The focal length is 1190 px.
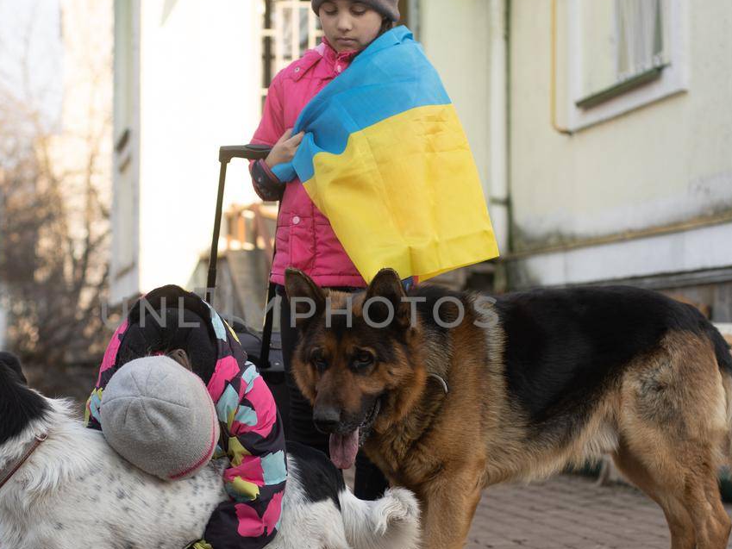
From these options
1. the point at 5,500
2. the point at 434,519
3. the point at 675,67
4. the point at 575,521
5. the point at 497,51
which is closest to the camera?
the point at 5,500

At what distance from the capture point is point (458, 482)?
14.8ft

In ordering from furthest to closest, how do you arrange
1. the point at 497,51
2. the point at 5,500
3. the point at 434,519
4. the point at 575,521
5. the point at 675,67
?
the point at 497,51 > the point at 675,67 > the point at 575,521 > the point at 434,519 > the point at 5,500

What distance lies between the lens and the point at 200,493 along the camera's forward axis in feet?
11.8

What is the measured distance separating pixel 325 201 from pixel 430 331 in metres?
0.74

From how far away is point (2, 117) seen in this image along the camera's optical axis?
23.8m

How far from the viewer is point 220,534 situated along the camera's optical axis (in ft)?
11.7

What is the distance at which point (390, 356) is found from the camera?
432cm

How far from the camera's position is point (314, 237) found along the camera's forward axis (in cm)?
453

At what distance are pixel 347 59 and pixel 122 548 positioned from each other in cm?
202

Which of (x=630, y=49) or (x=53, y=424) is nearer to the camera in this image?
(x=53, y=424)

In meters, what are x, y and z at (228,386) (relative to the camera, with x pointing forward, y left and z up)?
(3.63, 0.42, -0.34)

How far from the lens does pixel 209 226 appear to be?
37.6 ft

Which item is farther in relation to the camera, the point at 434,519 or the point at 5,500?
the point at 434,519

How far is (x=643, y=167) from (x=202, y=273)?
4402mm

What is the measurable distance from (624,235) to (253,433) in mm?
6713

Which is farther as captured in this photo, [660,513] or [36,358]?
[36,358]

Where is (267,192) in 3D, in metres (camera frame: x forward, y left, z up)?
(4.53, 0.38, 0.31)

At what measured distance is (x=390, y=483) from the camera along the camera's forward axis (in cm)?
468

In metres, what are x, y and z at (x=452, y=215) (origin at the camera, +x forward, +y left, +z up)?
(4.27, -0.30, 0.21)

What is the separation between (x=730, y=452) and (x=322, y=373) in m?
1.90

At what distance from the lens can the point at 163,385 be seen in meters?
3.35

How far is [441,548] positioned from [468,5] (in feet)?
28.0
